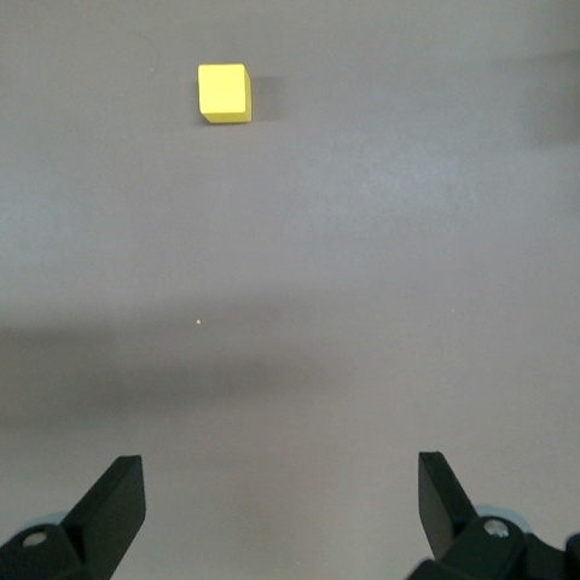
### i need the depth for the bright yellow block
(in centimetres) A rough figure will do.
I'd estimate 48 cm.

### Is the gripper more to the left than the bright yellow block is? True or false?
False.

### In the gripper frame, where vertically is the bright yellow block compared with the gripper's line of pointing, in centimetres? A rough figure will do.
24 cm up in the tool frame.

